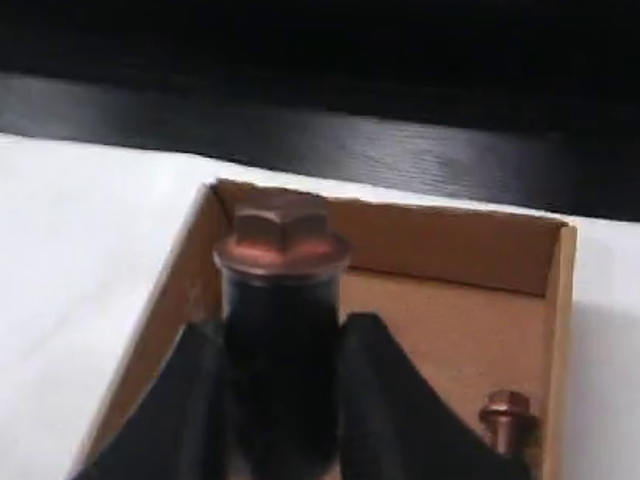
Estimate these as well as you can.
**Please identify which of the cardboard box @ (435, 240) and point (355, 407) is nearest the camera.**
point (355, 407)

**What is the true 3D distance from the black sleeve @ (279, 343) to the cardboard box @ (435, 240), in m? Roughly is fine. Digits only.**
0.29

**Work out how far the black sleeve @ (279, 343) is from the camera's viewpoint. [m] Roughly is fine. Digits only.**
0.11

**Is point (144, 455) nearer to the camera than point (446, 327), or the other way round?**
point (144, 455)

